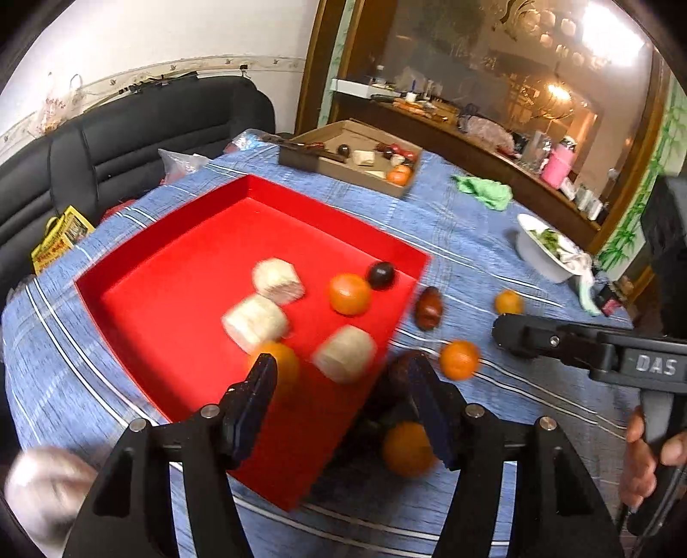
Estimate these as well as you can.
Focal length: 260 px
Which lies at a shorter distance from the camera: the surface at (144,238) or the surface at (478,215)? surface at (144,238)
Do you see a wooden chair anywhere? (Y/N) N
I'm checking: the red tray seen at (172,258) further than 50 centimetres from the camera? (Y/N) N
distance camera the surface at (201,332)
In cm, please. 17.5
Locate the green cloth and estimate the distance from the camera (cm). (483,191), 49.3 centimetres
